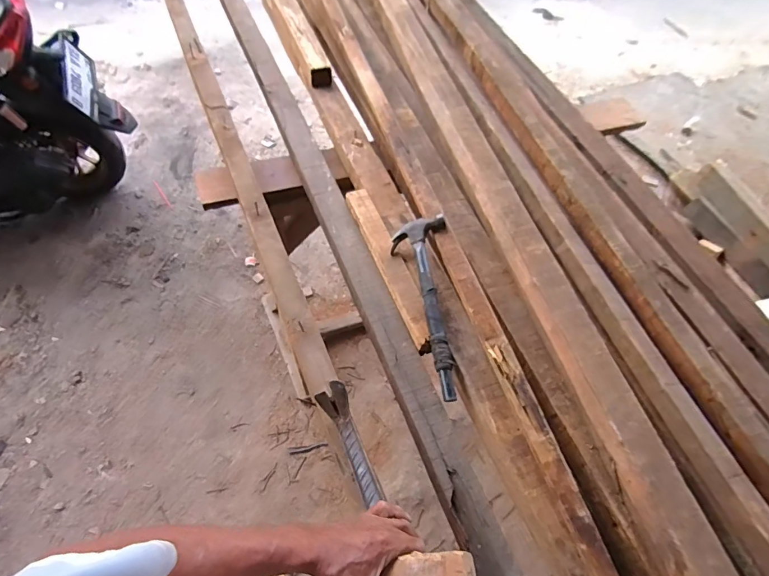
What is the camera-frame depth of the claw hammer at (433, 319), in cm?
71.1
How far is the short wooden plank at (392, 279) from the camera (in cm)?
79.0
